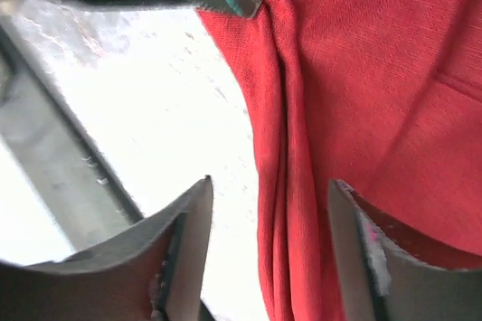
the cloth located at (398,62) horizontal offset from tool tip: 2.2 in to the right
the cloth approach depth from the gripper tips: 1.8 in
